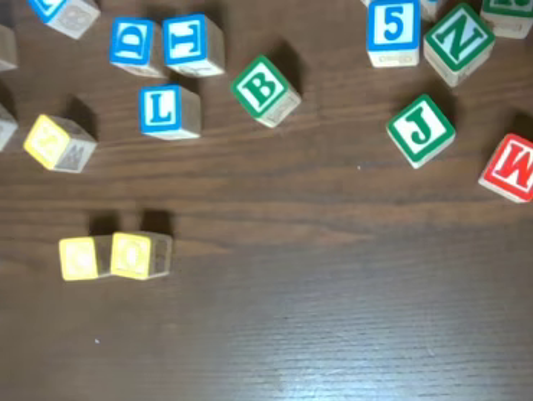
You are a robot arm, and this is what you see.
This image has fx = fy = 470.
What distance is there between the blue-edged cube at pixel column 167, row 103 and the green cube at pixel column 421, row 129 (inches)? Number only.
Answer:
6.6
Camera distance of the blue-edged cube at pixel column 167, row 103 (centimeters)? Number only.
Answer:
31.1
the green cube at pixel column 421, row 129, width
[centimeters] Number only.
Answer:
3.0
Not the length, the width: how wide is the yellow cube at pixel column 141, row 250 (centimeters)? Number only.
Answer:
4.1
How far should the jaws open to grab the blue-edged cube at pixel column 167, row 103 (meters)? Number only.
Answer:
0.040
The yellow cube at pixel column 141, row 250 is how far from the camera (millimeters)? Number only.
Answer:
325
